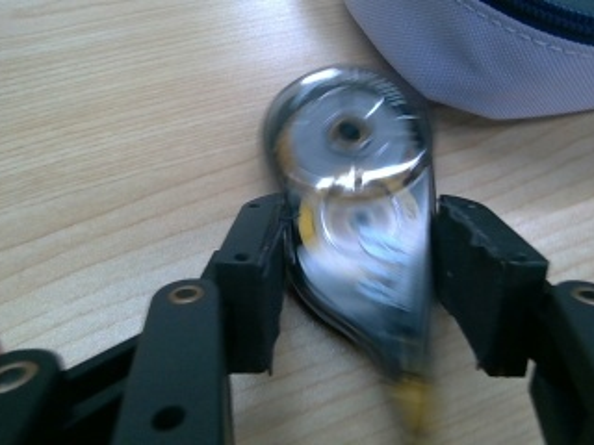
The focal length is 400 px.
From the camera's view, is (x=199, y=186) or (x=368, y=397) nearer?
(x=368, y=397)

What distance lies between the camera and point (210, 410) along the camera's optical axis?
0.155 feet

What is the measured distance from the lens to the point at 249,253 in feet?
0.241

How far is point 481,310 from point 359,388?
0.038 meters

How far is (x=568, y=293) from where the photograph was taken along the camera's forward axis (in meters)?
0.062

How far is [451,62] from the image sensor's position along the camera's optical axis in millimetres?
105

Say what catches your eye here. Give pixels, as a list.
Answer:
- clear correction-tape dispenser [359, 241]

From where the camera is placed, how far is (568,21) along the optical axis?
85mm

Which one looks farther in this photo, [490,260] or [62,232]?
[62,232]

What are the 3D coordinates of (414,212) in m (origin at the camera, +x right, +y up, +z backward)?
(0.027, 0.002, -0.090)

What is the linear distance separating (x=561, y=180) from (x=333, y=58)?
8.7 centimetres

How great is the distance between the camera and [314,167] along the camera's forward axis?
0.098 meters

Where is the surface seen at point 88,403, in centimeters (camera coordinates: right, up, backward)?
(-3.1, -2.7, -6.2)

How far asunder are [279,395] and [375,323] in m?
0.032

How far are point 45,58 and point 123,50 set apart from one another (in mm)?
28

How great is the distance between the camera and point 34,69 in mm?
150

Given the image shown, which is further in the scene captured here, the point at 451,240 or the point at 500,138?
the point at 500,138

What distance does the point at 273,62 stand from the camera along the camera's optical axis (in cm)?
14.6
